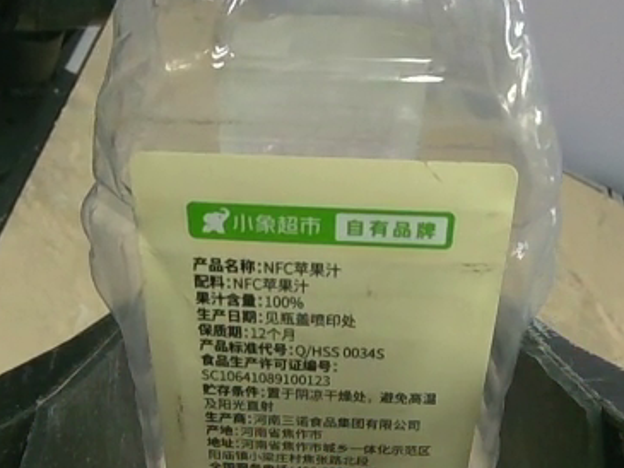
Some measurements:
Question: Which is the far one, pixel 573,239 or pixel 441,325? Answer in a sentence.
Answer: That's pixel 573,239.

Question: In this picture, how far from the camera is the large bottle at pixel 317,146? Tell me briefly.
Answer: 3.4 inches.

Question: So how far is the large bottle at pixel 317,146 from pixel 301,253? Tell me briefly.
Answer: Somewhere around 0.6 inches.

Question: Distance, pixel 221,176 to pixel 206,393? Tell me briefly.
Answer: About 1.3 inches.

